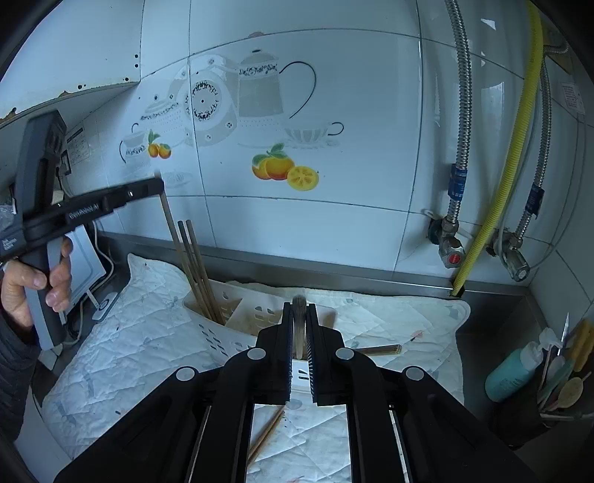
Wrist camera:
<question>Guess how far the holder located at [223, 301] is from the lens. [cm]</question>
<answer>approximately 31.5 cm</answer>
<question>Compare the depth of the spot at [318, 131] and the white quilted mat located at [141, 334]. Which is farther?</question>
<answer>the white quilted mat located at [141, 334]</answer>
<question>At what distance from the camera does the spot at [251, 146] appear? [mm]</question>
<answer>approximately 300 mm</answer>
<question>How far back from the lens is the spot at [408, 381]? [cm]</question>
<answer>approximately 6.1 cm</answer>
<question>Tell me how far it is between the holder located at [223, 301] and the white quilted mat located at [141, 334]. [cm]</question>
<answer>approximately 24.7 cm</answer>
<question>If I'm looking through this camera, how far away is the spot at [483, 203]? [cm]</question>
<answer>approximately 24.5 cm</answer>
